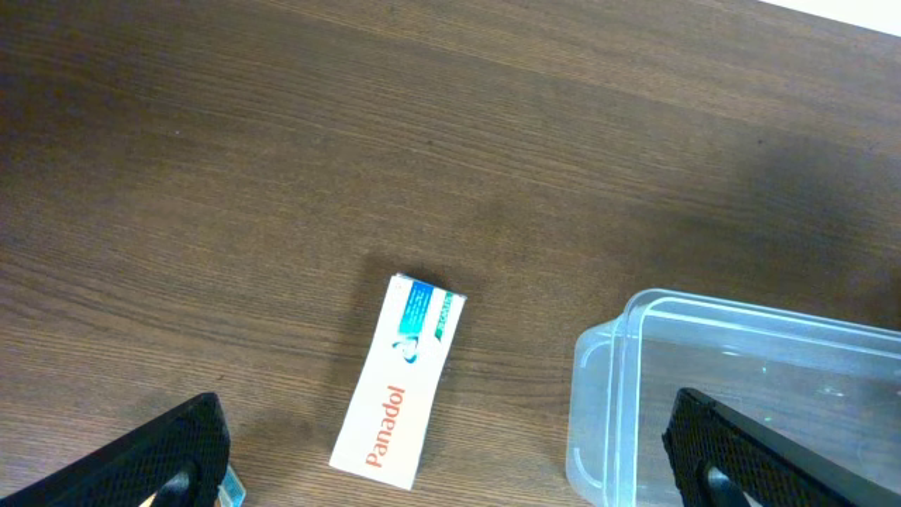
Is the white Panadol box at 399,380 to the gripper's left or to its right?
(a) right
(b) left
(b)
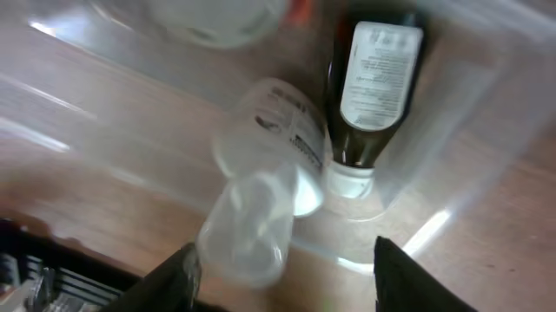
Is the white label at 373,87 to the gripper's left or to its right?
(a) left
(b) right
(b)
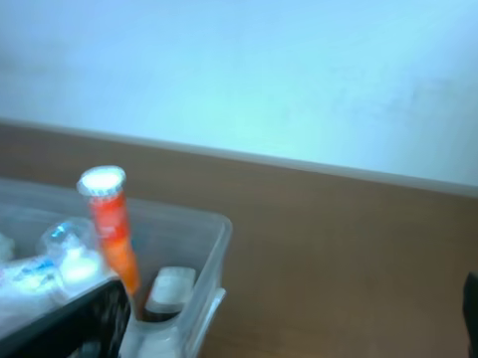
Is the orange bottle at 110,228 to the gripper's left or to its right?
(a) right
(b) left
(b)
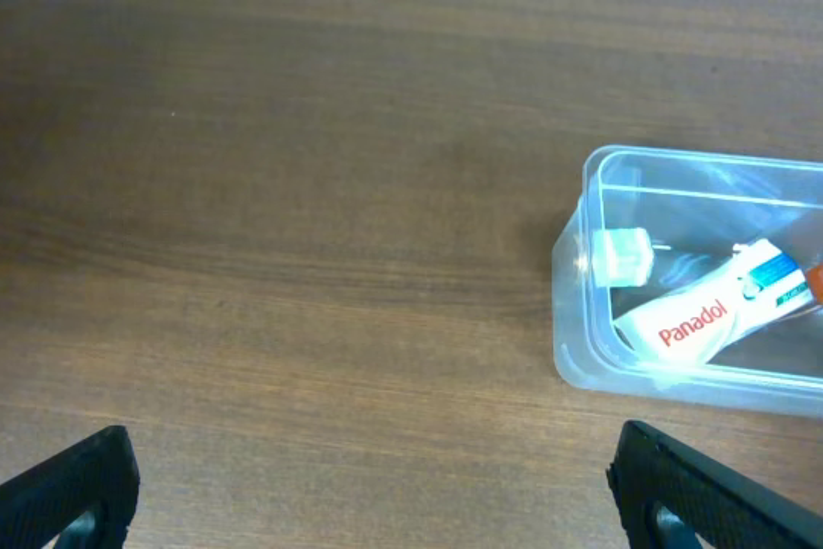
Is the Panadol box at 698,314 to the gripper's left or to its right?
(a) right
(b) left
(a)
